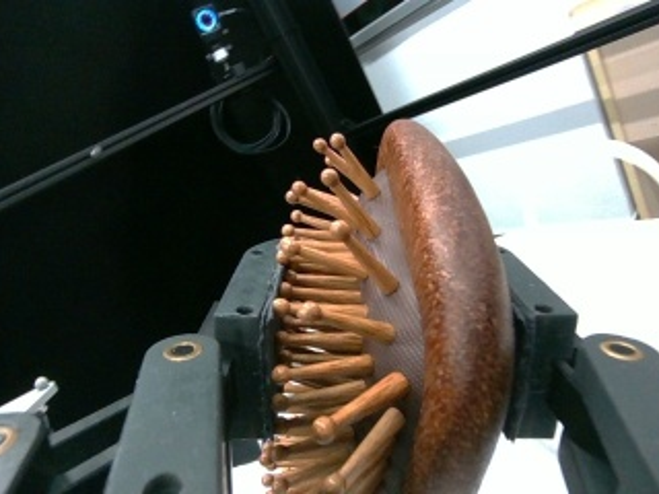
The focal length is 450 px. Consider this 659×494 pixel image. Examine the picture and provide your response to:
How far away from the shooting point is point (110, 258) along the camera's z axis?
124.0 cm

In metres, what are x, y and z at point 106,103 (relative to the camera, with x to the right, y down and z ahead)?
(-0.614, -0.394, 1.232)

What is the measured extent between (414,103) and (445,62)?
0.290 metres

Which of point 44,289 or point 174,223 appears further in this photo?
point 174,223

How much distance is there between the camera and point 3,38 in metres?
1.101

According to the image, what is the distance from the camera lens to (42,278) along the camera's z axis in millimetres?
1138

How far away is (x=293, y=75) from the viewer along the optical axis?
4.882 ft

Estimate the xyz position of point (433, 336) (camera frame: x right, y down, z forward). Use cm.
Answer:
(1.6, 1.4, 6.9)

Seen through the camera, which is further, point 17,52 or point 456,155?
point 456,155

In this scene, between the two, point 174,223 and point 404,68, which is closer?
point 174,223

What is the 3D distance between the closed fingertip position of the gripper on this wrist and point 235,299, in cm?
3.8

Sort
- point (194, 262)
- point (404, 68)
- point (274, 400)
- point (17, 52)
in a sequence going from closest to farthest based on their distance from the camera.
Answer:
point (274, 400) → point (17, 52) → point (194, 262) → point (404, 68)

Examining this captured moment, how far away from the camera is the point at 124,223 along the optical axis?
1261 millimetres

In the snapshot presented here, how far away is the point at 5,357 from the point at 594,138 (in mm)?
1702

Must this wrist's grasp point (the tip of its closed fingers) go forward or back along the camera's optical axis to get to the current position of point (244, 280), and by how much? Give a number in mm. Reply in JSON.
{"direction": "back", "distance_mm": 18}

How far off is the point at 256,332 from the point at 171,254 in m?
1.351

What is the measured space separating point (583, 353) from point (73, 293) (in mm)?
1327

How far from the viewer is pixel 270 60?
1.494m

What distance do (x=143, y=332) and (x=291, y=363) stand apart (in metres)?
1.334

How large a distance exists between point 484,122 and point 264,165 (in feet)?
2.494

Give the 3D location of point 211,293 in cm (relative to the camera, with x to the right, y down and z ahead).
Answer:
(-37.4, 14.7, 142.3)

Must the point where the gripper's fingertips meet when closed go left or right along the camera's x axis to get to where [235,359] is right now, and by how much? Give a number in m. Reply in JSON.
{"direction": "left", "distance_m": 0.027}

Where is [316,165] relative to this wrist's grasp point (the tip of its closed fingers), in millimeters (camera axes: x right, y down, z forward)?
(-58, -304, 1525)

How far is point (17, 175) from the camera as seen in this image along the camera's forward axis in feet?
3.596

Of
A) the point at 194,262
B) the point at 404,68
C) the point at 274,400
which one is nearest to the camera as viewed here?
the point at 274,400

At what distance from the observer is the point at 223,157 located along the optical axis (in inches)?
57.40

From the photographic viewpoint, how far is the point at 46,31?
1.154 m
